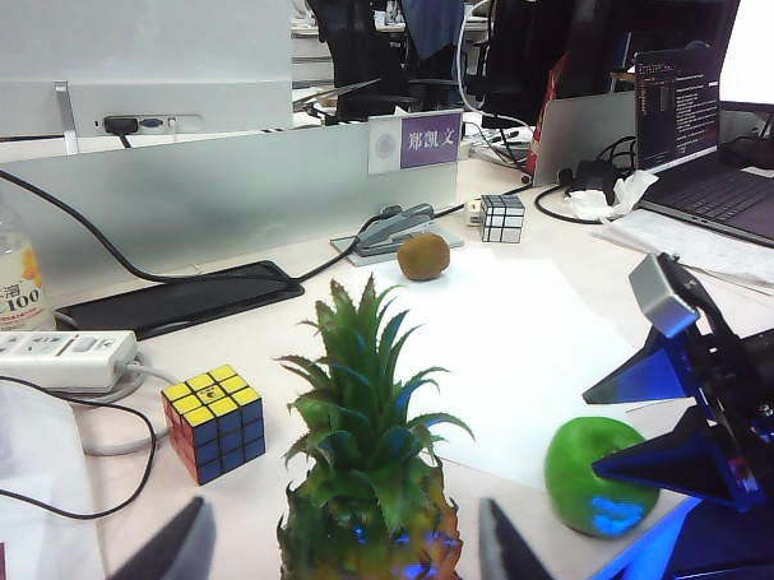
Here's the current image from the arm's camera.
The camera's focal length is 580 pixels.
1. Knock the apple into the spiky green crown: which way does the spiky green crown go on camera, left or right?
Left
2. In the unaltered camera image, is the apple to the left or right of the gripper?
Right
